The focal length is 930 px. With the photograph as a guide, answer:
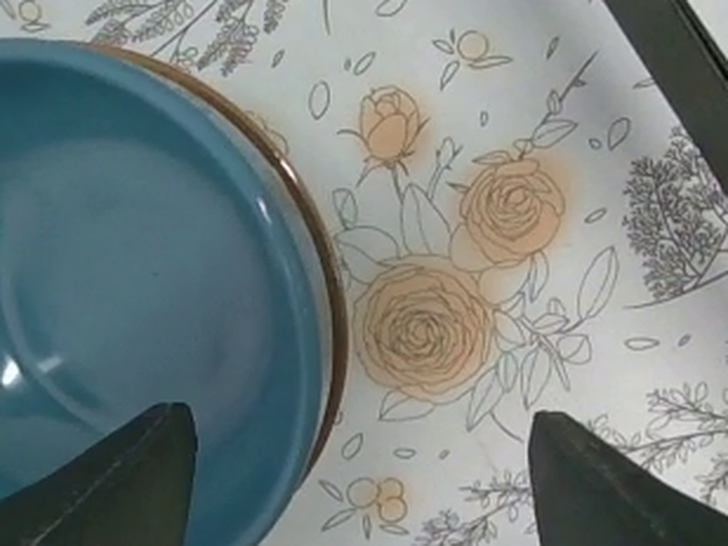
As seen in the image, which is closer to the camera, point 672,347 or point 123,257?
point 123,257

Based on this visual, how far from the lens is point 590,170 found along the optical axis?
0.243 meters

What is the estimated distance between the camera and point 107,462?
0.115m

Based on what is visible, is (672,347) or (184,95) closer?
(184,95)

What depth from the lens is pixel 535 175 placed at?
24.4 centimetres

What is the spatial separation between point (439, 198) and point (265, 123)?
0.166ft

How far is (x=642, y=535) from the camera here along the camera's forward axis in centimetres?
9.1

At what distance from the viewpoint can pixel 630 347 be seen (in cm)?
24.9

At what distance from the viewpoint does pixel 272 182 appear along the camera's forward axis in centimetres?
17.0

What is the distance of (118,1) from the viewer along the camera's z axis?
249 mm

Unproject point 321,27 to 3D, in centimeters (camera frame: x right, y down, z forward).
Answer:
(-1.1, -6.4, 24.4)

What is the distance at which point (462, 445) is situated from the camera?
10.15 inches

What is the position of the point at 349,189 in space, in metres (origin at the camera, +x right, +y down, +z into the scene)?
(-0.004, -0.022, 0.250)

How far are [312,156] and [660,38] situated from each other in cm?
9.8

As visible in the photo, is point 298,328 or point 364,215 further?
point 364,215

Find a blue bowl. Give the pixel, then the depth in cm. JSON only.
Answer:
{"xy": [34, 285], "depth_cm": 21.3}

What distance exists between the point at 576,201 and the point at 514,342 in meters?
0.041

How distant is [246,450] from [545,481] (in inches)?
3.32
